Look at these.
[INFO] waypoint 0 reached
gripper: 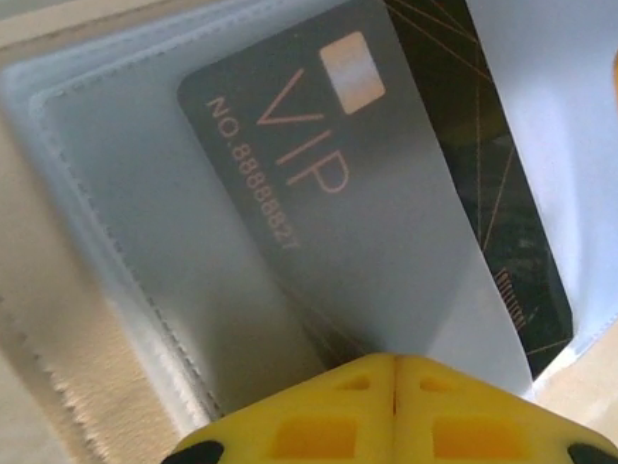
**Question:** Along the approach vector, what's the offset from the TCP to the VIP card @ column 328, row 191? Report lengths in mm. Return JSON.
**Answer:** {"value_mm": 16}

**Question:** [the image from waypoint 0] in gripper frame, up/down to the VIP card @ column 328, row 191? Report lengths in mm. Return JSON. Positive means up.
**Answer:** {"up_mm": 28}

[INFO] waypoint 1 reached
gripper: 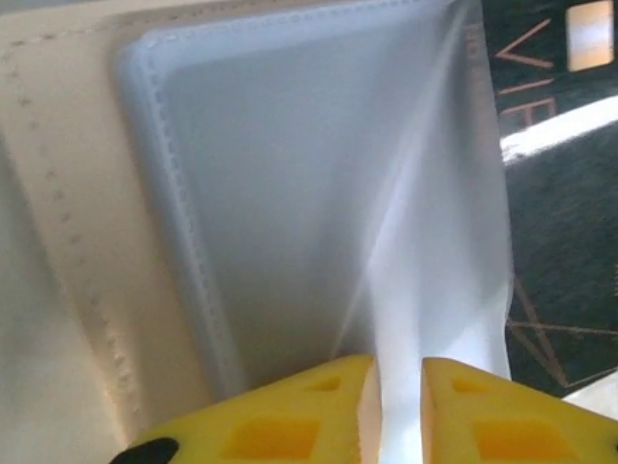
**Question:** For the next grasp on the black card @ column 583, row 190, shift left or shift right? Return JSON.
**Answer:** {"value": "right"}

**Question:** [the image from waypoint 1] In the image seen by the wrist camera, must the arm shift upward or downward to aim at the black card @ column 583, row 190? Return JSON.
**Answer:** {"value": "up"}

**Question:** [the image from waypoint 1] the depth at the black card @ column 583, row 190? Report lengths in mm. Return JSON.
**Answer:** {"value_mm": 106}

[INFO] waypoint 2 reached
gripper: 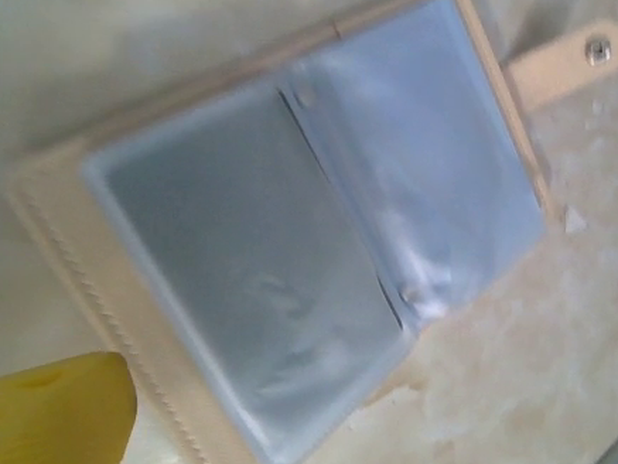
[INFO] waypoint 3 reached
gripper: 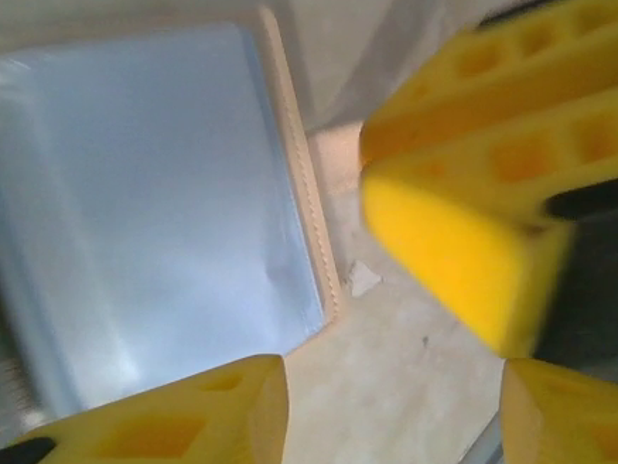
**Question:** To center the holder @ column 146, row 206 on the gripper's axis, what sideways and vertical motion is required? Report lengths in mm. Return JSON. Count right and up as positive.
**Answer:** {"right_mm": -61, "up_mm": 6}

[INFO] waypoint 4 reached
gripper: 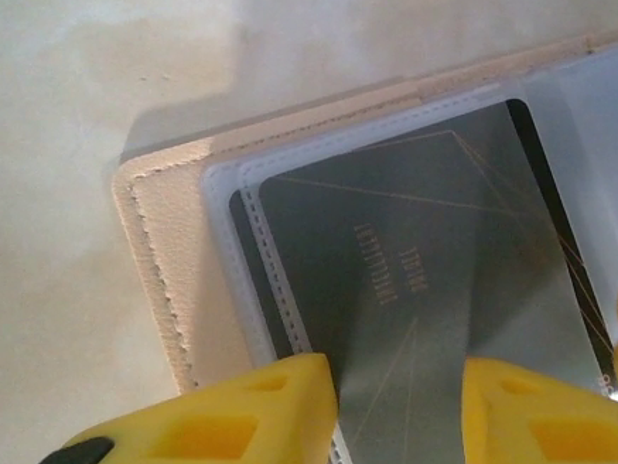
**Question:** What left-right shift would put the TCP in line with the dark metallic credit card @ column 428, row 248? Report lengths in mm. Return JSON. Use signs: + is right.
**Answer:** {"right_mm": 6}

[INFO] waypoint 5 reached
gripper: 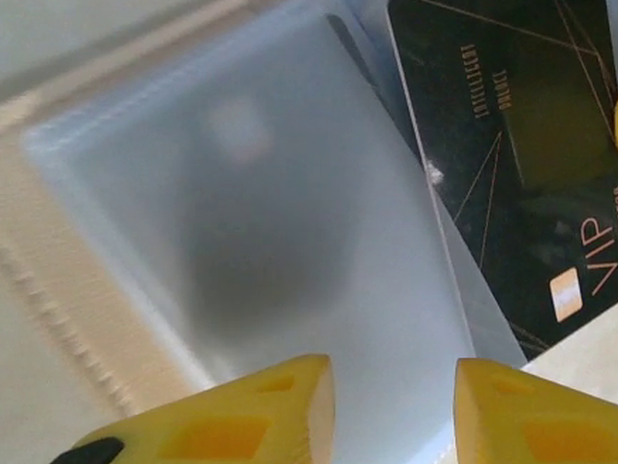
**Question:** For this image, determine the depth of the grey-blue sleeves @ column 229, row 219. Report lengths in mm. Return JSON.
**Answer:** {"value_mm": 106}

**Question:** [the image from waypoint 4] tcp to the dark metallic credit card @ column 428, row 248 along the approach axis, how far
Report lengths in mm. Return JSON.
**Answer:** {"value_mm": 22}

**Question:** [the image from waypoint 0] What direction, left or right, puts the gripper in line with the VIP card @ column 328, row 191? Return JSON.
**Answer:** {"value": "left"}

